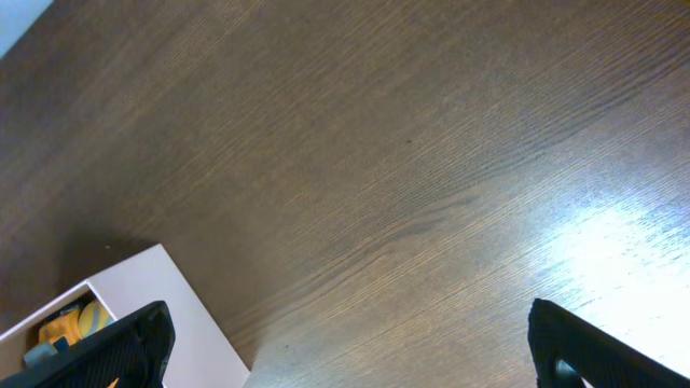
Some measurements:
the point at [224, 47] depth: 351mm.
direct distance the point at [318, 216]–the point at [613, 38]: 313mm.
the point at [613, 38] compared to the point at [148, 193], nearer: The point at [613, 38].
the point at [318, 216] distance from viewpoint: 367mm.
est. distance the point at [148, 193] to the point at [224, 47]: 182mm.
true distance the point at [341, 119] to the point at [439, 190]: 120mm.
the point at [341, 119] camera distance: 347mm.
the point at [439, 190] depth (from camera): 345mm.
